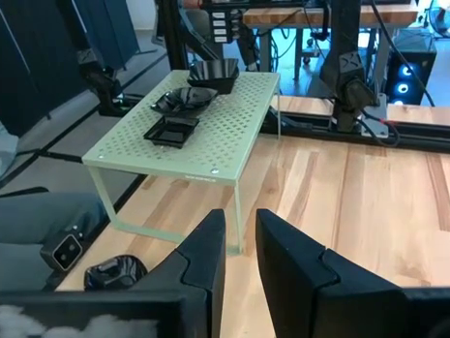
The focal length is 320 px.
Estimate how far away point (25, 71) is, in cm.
260.3
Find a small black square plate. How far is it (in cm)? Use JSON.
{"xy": [170, 132], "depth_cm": 45.0}
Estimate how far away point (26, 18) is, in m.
2.553
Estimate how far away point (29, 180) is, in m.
2.186
